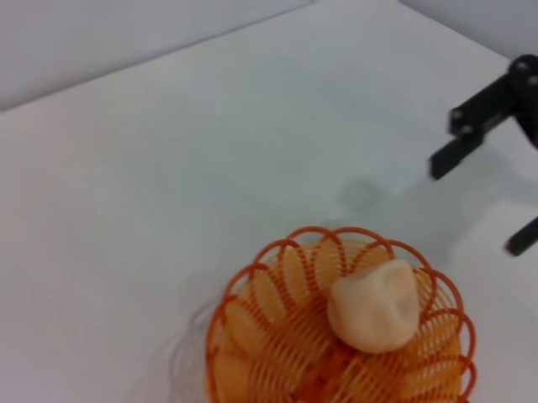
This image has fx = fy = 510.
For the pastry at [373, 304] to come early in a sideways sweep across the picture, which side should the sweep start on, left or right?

right

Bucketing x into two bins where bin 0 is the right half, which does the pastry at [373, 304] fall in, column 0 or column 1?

column 0

